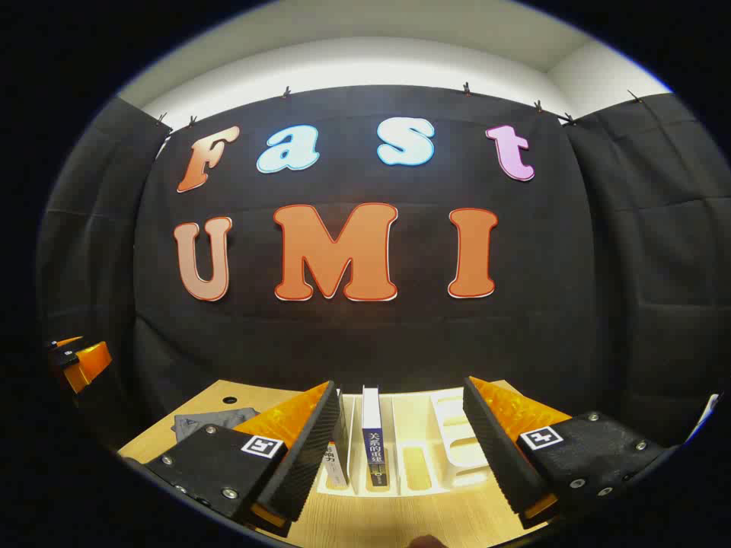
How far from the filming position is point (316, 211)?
76.3 centimetres

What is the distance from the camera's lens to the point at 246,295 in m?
0.776

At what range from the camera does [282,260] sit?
784 mm

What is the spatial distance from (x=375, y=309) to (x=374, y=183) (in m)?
0.488

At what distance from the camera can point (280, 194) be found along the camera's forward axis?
754mm

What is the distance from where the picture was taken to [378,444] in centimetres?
29.5

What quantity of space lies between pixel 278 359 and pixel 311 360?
0.127 meters

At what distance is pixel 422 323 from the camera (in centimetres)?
81.7

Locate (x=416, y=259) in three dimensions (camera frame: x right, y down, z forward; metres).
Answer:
(0.166, -0.053, 0.786)

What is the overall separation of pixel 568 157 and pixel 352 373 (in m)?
1.414

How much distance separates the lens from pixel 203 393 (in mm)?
721

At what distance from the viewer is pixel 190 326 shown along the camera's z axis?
30.93 inches

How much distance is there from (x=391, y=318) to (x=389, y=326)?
0.032 metres

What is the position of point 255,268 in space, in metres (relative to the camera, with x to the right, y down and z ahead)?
(-0.378, -0.024, 0.771)

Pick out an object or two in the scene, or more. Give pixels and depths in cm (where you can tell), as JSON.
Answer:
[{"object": "dark blue book", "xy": [372, 438], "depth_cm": 29.5}, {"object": "schoolbag", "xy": [196, 422]}]
